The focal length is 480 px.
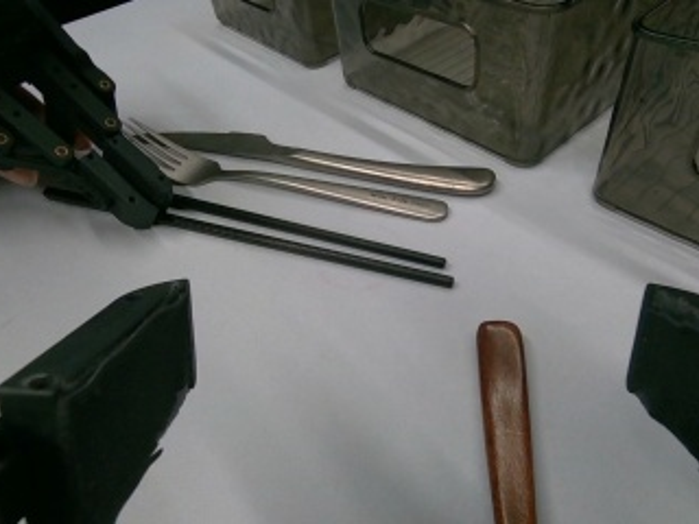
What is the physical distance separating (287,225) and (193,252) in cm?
4.7

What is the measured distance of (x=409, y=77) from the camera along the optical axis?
26.0 centimetres

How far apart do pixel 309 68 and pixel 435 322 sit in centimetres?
23.5

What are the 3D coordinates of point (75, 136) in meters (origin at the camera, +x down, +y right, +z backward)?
(-0.065, -0.142, -0.248)

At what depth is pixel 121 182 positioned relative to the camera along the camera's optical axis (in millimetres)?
228

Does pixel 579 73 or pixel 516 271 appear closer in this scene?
pixel 516 271

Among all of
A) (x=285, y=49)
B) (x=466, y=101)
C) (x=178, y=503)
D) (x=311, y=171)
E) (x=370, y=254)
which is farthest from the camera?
(x=285, y=49)

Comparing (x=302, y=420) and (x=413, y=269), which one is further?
(x=413, y=269)

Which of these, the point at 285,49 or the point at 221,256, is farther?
the point at 285,49

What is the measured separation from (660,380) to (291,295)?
0.14 meters

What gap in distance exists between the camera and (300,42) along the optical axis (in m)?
0.33

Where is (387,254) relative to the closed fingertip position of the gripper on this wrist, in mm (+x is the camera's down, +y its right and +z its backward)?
(-10, 5, -96)

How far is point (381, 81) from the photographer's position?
28.3 centimetres

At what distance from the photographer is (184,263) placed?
0.742 feet

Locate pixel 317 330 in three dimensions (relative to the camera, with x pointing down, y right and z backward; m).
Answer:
(0.027, -0.012, -0.188)

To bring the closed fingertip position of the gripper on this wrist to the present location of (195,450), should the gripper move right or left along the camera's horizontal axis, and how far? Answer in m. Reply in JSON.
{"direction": "left", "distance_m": 0.064}

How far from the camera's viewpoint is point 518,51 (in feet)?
0.64

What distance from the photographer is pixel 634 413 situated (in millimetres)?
146

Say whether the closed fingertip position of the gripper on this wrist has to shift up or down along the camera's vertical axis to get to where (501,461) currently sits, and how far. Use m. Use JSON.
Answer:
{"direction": "down", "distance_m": 0.053}

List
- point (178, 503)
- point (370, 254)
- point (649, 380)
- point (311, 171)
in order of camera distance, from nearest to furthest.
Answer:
point (649, 380) < point (178, 503) < point (370, 254) < point (311, 171)

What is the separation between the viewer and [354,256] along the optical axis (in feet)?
0.68

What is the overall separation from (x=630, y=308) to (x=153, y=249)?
0.693ft

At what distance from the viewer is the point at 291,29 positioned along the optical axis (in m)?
0.33

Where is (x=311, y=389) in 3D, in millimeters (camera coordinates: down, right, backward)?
(46, -14, -171)

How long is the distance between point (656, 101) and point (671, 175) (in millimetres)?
30

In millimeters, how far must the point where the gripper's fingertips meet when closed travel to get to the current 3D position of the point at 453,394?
66
